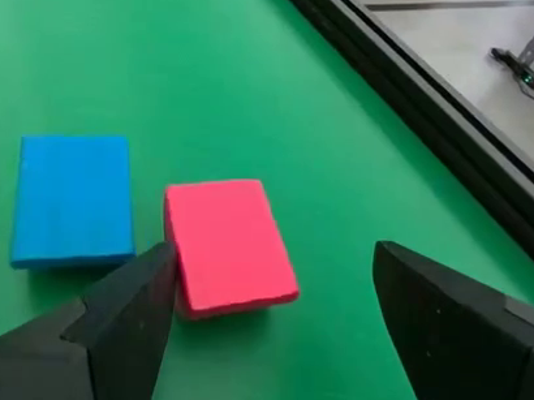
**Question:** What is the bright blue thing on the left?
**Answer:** A block

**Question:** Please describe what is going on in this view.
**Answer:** A blue block and a pink block sit near each other on a green surface. Two dark gripper jaws reach in from the bottom, with the pink block between them and nearer the left one. A dark edge and a pale grey area show at the top right.

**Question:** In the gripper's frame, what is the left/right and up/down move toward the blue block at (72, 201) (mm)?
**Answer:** Left 53 millimeters, then up 13 millimeters

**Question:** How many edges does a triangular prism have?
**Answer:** A triangular prism has nine edges.

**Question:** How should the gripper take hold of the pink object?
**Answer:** Gently, by two opposite sides

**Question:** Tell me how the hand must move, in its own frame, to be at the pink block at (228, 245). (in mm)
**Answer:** Left 12 millimeters, then up 3 millimeters, then forward 2 millimeters

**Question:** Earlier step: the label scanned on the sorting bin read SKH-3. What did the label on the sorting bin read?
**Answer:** The label on the sorting bin read SKH-3.

